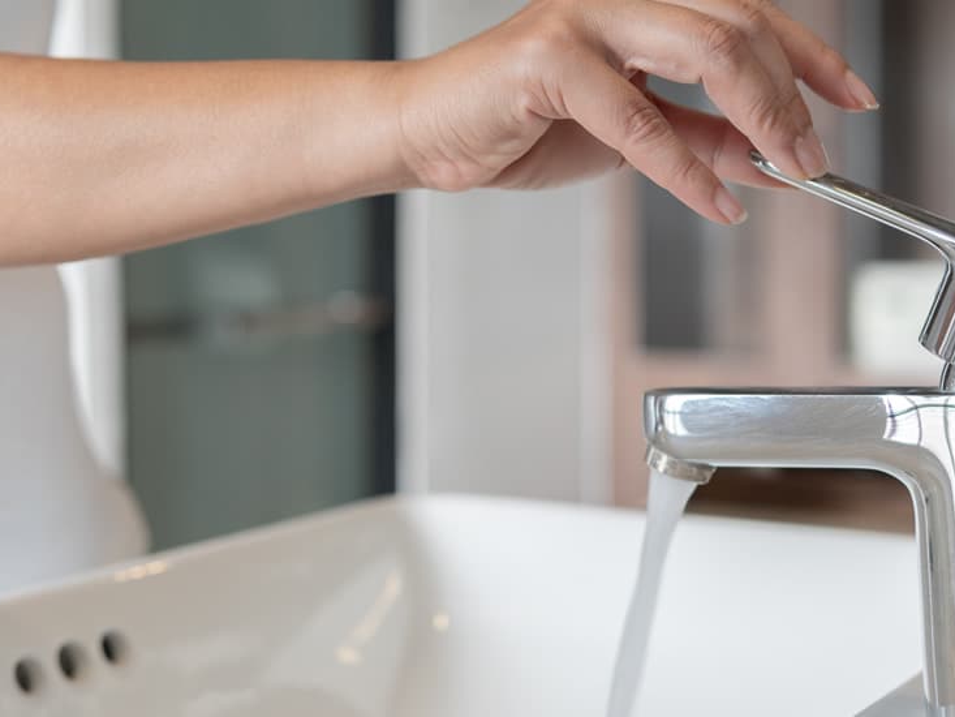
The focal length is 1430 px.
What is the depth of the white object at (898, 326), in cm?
210.2
